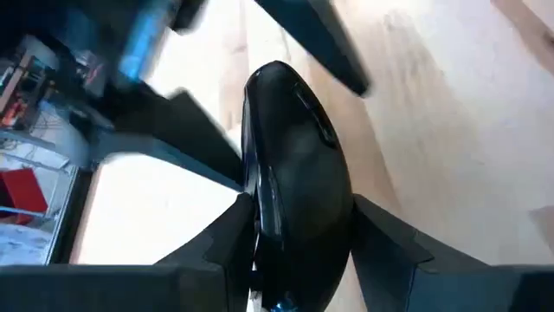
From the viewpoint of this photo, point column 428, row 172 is 13.2cm away.
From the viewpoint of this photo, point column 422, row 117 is 14.3cm away.
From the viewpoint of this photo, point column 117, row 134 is 12.5cm away.
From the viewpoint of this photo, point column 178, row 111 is 14.5cm away.
